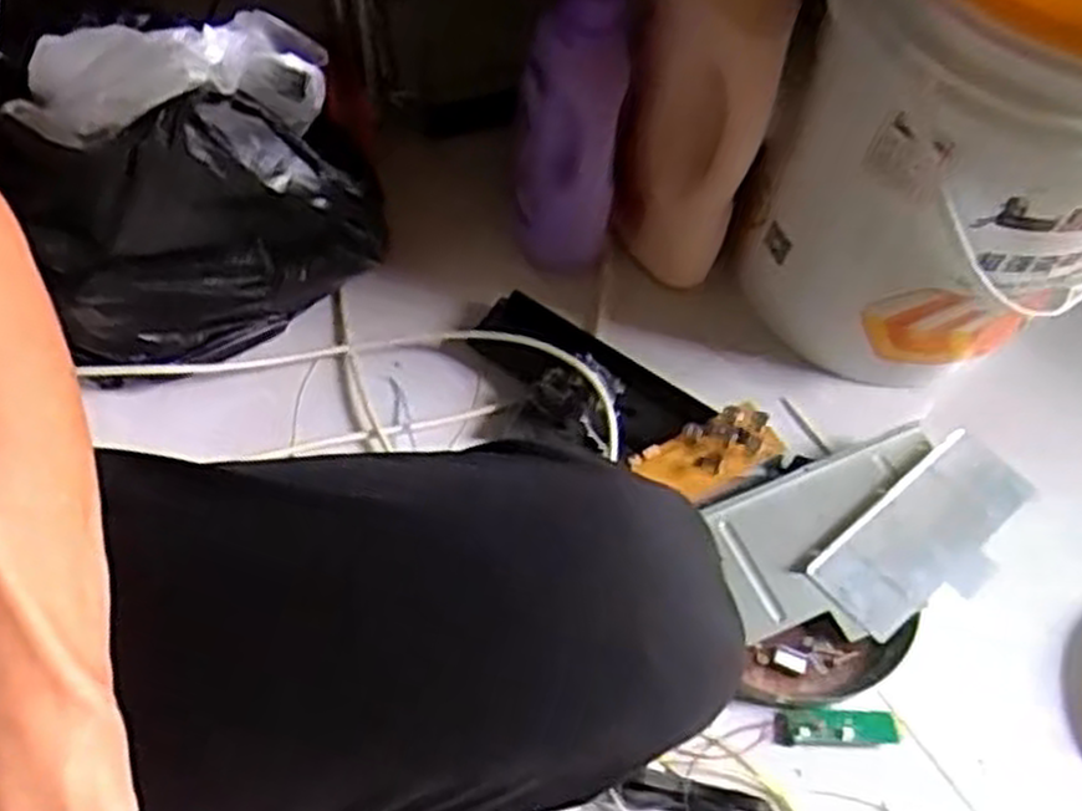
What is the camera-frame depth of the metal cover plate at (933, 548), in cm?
78.9
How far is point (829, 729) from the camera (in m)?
0.728
